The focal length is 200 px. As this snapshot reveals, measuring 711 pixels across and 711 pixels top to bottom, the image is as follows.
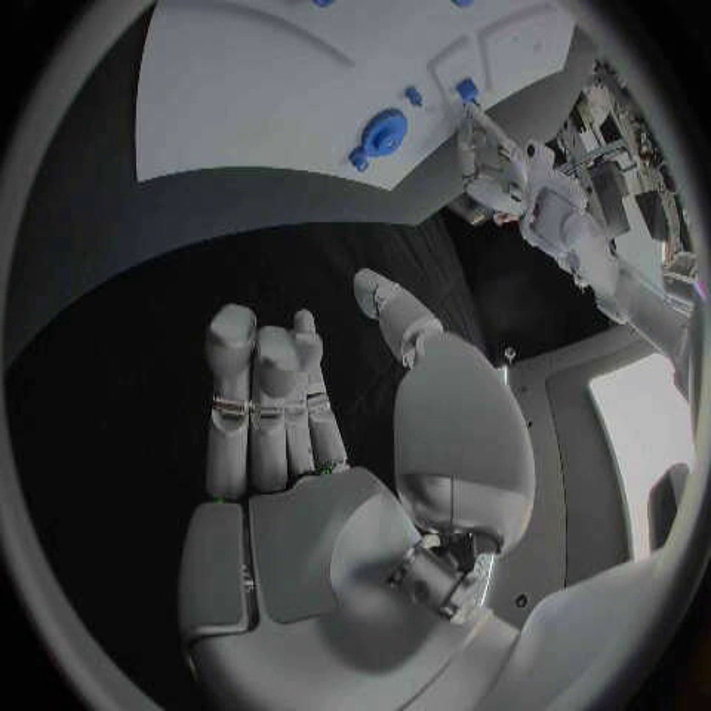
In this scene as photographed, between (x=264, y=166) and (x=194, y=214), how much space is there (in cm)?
8.2

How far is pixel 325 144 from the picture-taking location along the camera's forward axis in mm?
171

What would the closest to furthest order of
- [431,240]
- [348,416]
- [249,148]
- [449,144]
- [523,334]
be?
[249,148] < [449,144] < [348,416] < [431,240] < [523,334]

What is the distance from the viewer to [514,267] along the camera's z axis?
2.256m

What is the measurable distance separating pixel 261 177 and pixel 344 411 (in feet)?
1.994

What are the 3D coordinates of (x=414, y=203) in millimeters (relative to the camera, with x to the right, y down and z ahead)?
(183, -344, 488)

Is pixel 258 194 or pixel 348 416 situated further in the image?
pixel 348 416

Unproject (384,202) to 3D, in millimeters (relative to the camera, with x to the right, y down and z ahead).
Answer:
(79, -276, 396)

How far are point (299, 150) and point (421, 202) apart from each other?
46.9cm

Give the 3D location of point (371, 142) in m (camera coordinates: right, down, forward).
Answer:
(0.025, -0.198, 0.182)

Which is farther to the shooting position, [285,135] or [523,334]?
[523,334]

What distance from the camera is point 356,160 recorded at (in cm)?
20.1

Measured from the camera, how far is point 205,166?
114mm

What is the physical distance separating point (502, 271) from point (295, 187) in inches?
129.03

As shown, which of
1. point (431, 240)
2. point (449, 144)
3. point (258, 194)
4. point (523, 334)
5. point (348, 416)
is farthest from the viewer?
point (523, 334)

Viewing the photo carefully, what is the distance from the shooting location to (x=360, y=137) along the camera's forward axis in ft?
0.595

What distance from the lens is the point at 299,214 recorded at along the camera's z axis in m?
0.280

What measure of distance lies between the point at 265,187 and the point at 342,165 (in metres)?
0.102

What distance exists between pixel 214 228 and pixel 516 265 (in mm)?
3460

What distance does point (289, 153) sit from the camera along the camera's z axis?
0.159 m

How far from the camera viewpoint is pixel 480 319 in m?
2.744

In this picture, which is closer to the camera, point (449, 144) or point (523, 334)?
point (449, 144)

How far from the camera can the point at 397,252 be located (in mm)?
1170
